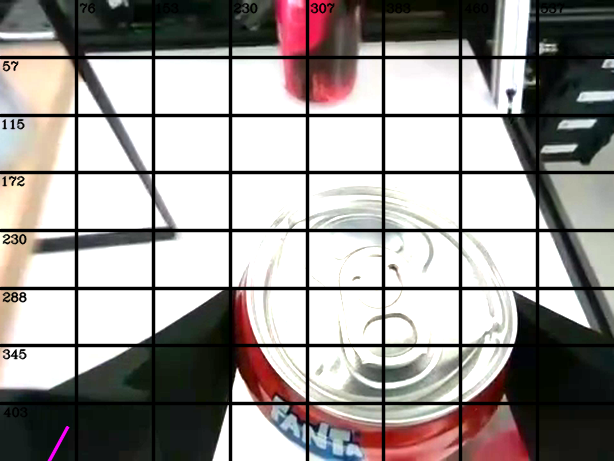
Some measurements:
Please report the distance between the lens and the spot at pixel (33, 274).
27.6 centimetres

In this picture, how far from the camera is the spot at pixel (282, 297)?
8.4 centimetres

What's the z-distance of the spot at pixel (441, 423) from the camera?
7.2 centimetres

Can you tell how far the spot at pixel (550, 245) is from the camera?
28.3 centimetres

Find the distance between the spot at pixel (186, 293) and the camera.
26.7 centimetres

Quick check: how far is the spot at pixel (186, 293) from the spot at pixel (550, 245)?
25.0 centimetres

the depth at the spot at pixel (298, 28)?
30.1 centimetres

